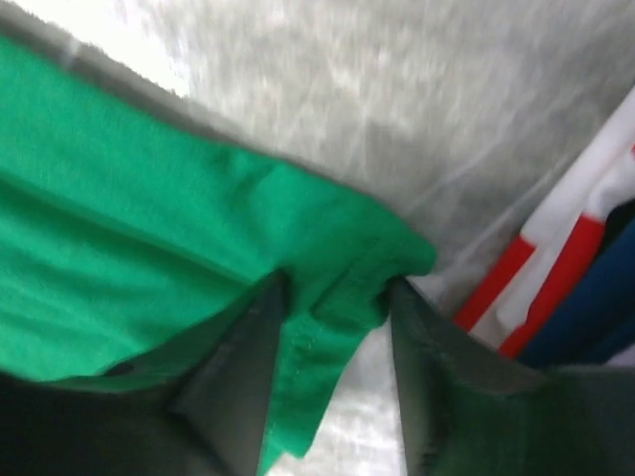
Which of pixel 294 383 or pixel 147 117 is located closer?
pixel 147 117

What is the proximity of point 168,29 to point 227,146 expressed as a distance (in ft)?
0.104

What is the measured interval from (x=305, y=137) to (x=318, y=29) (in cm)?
2.8

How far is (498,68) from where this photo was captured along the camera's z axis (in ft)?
0.364

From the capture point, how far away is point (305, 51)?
0.375 feet

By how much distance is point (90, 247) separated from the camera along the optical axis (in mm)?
148

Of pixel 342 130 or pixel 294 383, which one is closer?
pixel 342 130

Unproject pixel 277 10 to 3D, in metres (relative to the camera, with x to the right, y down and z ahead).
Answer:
(-0.009, -0.053, 0.110)

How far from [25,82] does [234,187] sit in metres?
0.059

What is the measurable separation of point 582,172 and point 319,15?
7.7cm

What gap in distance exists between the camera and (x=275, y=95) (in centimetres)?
12.1

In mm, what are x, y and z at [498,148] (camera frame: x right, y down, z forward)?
(48, -24, 122)

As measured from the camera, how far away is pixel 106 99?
0.411 ft

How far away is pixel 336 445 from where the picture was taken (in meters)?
0.198

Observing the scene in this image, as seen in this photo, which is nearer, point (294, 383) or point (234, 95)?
point (234, 95)

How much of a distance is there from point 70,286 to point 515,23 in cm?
14.9

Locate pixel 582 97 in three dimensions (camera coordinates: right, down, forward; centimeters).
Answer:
(6.6, -3.5, 11.2)

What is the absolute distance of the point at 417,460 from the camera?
7.8cm

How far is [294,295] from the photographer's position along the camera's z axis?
152mm

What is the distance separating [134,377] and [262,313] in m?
0.044

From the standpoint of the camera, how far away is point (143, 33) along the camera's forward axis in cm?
11.6
